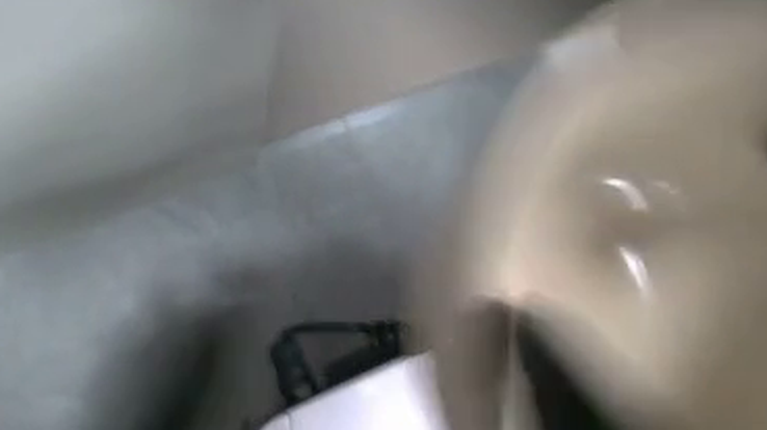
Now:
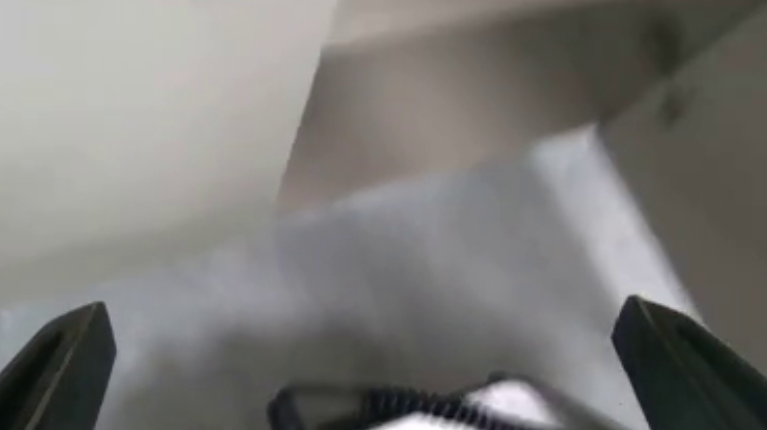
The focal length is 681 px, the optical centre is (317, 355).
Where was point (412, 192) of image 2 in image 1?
[413, 106]
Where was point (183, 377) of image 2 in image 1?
[185, 320]
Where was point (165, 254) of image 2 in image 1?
[151, 194]
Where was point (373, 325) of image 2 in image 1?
[378, 253]
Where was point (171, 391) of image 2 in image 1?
[173, 336]
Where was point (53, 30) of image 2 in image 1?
out of view
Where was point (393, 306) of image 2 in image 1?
[399, 231]
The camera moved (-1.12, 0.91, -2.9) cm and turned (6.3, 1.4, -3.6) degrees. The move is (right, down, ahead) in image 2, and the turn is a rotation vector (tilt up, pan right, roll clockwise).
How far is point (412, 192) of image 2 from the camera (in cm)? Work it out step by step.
Same point in image 1: (413, 106)
Lens distortion: small
With the camera's turn undone = (413, 106) rotated by (-6.3, -1.4, 3.6) degrees = (406, 194)
Parallax in x = 406 - 412 = -6 px, too small to triangulate
Depth by eye: about 83.0 cm
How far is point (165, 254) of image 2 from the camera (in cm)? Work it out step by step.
Same point in image 1: (151, 194)
Lens distortion: small
With the camera's turn undone = (151, 194) rotated by (-6.3, -1.4, 3.6) degrees = (145, 260)
Parallax in x = 145 - 165 = -20 px
Pixels from centre = 145 - 317 = -172 px
Depth = (focal length * move right - pixels from centre * move ahead) / parallax = (681 * (-1.12) - (-172) * (-2.9)) / (-20) = (-762.72 - 498.8) / (-20) = -1261.52 / (-20) = 63.1 cm
